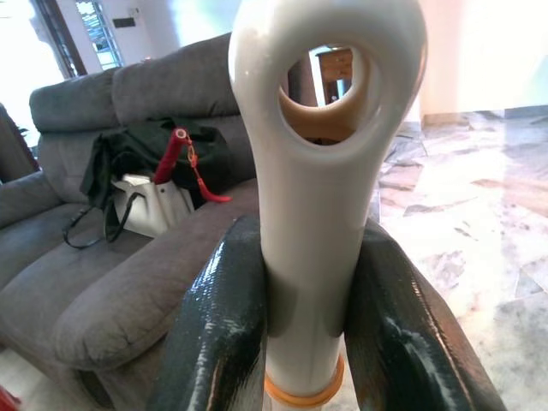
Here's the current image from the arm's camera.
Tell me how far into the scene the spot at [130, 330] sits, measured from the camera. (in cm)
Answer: Looks like 55.5 centimeters.
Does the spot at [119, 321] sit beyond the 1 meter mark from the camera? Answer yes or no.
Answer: No
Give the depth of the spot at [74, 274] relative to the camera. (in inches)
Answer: Its depth is about 34.5 inches.
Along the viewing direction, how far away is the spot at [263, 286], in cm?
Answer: It's about 6.7 centimeters away.
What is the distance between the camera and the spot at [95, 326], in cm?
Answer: The spot at [95, 326] sits about 55.8 centimeters away.
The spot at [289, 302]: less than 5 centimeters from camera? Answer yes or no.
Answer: No
